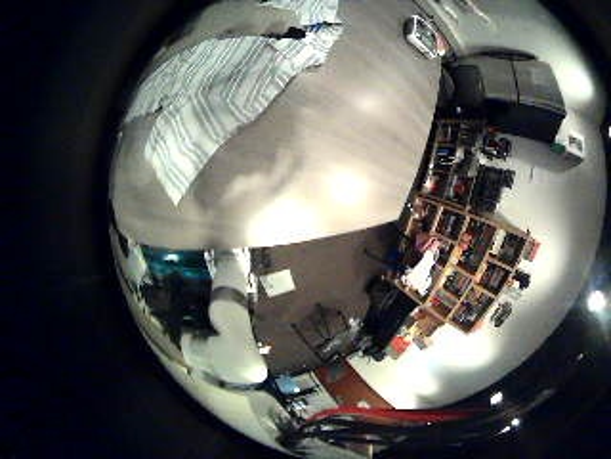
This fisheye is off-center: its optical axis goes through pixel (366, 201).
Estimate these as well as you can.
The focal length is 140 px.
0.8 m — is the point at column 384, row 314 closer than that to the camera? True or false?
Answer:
False.
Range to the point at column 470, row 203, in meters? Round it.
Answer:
Approx. 1.6 m.
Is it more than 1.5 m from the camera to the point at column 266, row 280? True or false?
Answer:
False.
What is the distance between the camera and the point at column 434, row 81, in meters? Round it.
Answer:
Approx. 0.5 m.
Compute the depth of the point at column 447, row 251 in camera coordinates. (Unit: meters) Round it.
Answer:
Approx. 1.8 m.
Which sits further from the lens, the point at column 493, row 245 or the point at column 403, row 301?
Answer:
The point at column 403, row 301.
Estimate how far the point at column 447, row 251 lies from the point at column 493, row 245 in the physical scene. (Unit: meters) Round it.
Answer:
Approx. 0.7 m.
